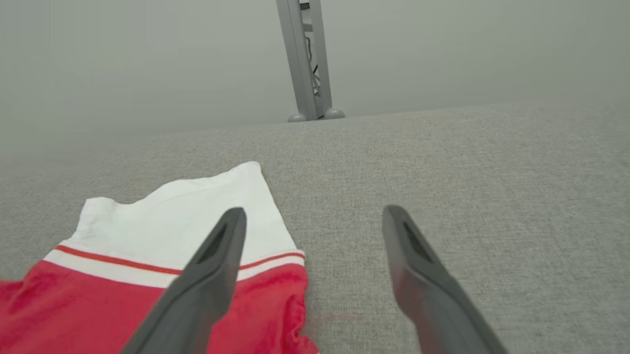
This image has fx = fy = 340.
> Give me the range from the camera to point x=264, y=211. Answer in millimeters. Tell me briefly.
Looks like 229mm.
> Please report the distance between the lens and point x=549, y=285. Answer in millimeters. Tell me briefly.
The depth is 165mm.
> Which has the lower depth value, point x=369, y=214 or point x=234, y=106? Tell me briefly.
The closer one is point x=369, y=214.
